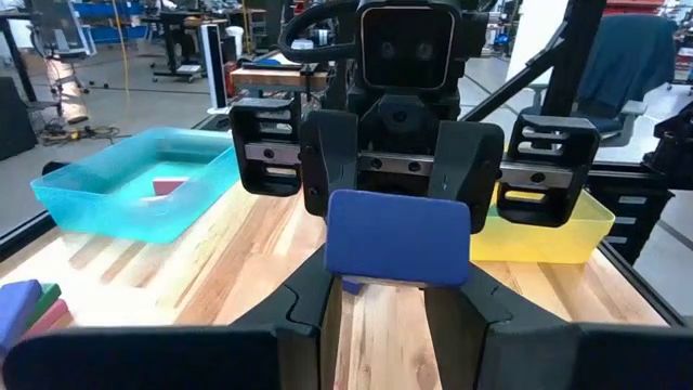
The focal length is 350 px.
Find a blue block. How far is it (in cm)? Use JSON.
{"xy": [397, 236], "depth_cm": 6.9}
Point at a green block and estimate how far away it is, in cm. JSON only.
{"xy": [51, 291], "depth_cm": 32.6}
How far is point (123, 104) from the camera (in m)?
3.920
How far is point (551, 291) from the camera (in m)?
0.384
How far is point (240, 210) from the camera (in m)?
0.516
